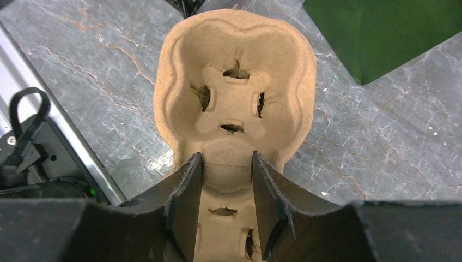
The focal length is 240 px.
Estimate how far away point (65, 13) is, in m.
0.258
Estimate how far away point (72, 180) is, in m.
0.223
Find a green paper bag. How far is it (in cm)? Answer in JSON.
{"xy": [379, 32], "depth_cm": 18.8}
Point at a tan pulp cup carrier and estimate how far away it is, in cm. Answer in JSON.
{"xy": [236, 80], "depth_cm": 20.1}
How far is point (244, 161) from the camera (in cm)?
15.2
